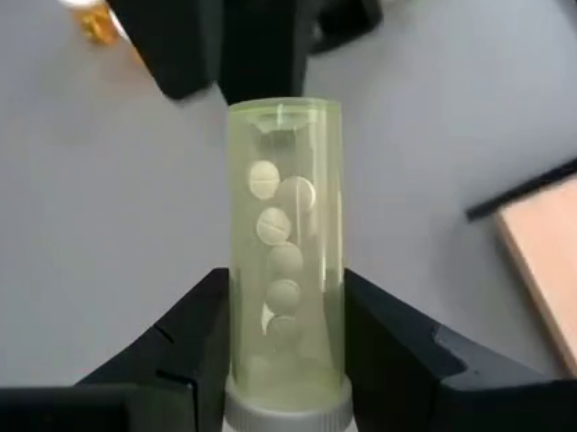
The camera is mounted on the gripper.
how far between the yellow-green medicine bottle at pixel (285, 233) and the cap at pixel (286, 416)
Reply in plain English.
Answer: The real-world distance between the yellow-green medicine bottle at pixel (285, 233) and the cap at pixel (286, 416) is approximately 0.033 m.
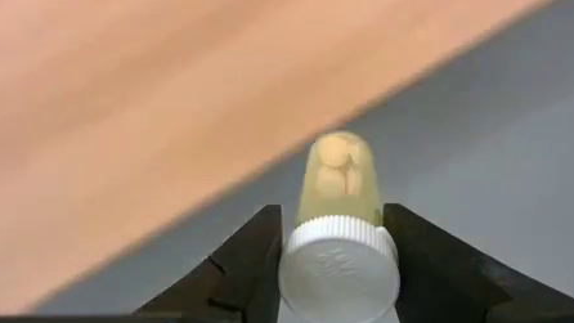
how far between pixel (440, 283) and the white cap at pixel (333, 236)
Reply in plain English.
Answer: The real-world distance between pixel (440, 283) and the white cap at pixel (333, 236) is approximately 0.021 m.
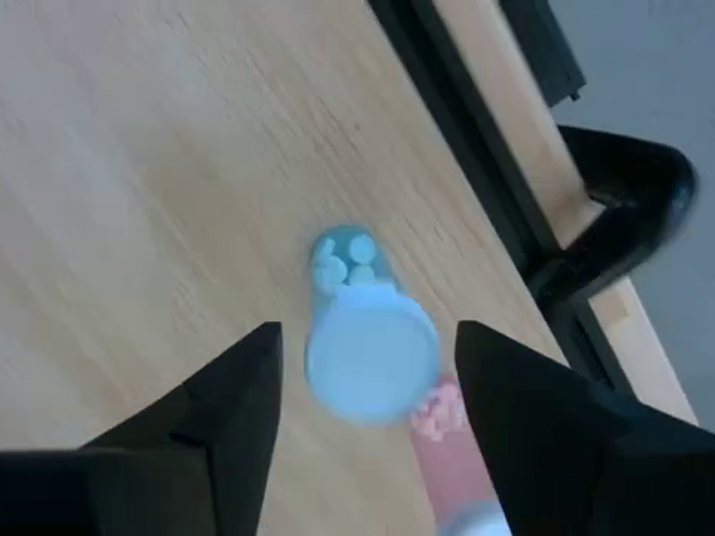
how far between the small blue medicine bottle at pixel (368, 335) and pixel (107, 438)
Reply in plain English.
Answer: The real-world distance between the small blue medicine bottle at pixel (368, 335) and pixel (107, 438) is approximately 0.048 m.
